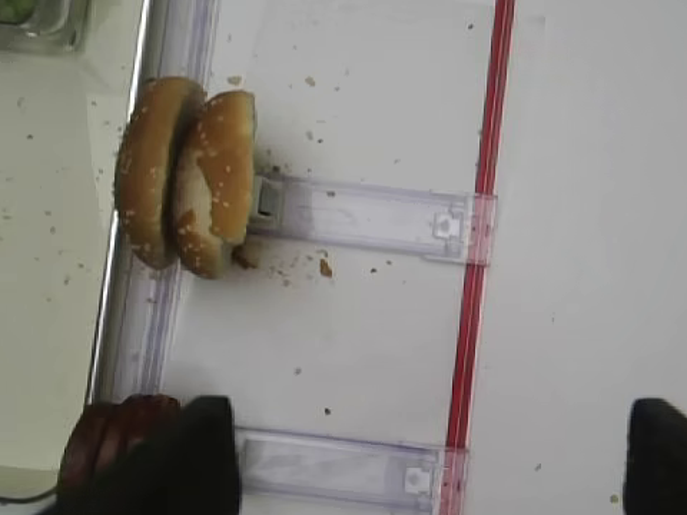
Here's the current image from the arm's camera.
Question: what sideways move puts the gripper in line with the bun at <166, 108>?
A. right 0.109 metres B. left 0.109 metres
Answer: B

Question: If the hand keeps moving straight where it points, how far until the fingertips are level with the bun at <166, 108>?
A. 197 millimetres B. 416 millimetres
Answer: A

